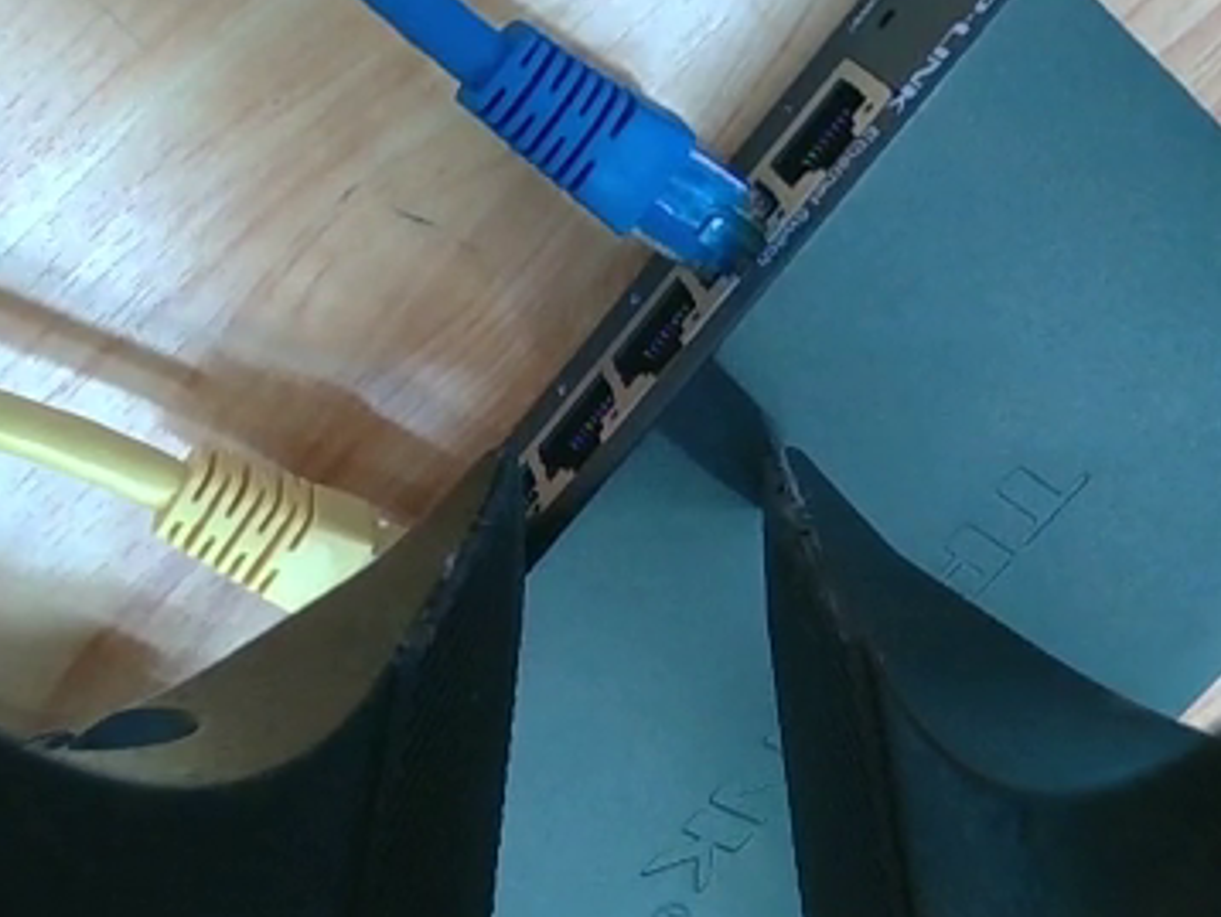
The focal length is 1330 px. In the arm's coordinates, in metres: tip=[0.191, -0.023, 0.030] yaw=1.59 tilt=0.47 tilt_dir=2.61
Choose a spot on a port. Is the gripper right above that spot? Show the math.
Port: pixel (656, 342)
Where the gripper would land: (643, 501)
Error right in the picture: about 0.004 m
Error up in the picture: about 0.015 m
Picture right, in the arm's axes = (cos(yaw), sin(yaw)) = (cos(1.59), sin(1.59)) = (-0.019, 1.000)
Picture up, in the arm's axes = (-sin(yaw), cos(yaw)) = (-1.000, -0.019)
Move = error right * picture right + error up * picture up = 0.004 * (-0.019, 1.000) + 0.015 * (-1.000, -0.019) = (-0.015, 0.004) m
New position = tip + move = (0.191, -0.023) + (-0.015, 0.004) = (0.176, -0.019) m
Distance to move = sqrt((-0.015)^2 + 0.004^2) = 0.016 m
Lined up (within 0.02 m)? 0.016 < 0.02, so yes
